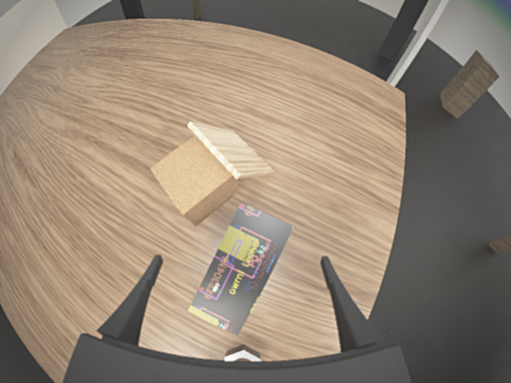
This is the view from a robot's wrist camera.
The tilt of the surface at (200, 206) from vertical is 1°.
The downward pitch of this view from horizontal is 69°.
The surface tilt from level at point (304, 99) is 0°.
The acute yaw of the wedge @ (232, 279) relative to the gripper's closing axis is 64°.
